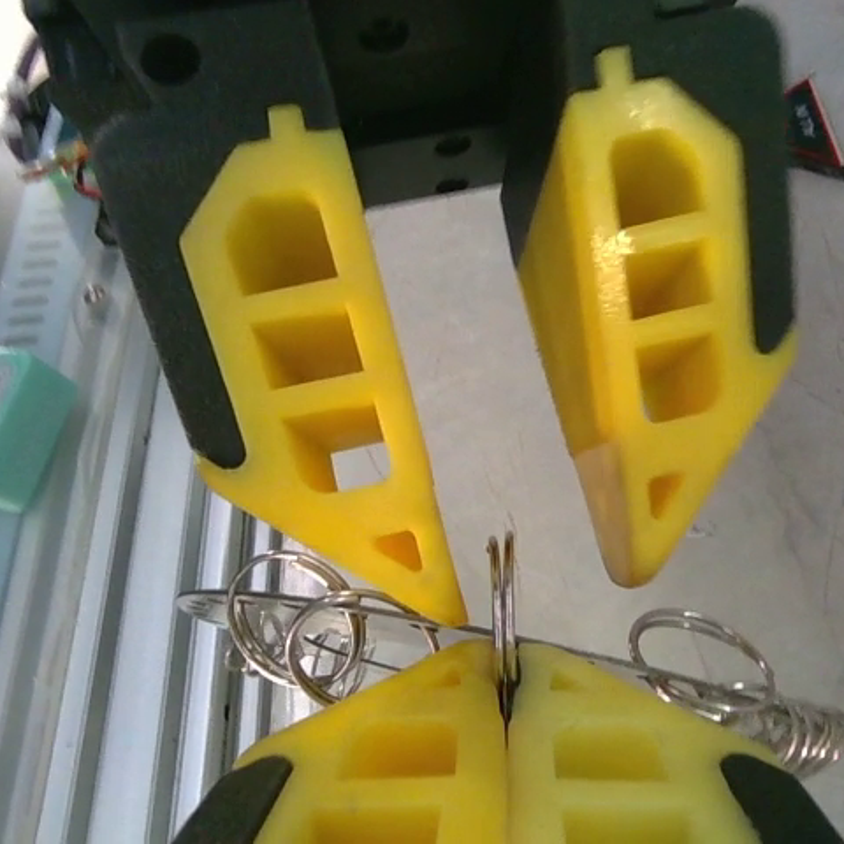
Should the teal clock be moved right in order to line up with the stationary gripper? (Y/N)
Y
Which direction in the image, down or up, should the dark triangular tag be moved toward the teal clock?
Down
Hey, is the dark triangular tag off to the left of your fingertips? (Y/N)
N
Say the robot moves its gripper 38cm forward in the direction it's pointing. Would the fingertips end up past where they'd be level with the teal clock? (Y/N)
Y
